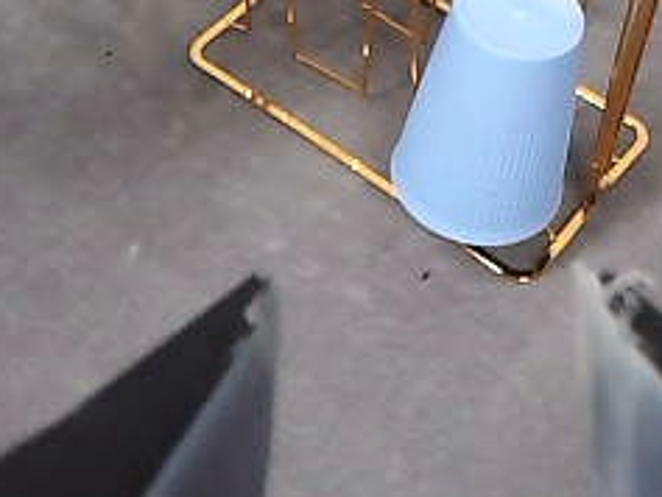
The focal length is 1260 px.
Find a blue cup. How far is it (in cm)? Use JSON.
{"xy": [490, 124], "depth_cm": 52.2}
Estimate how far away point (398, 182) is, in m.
0.575
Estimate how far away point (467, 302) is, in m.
0.593
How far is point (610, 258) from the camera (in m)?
0.620
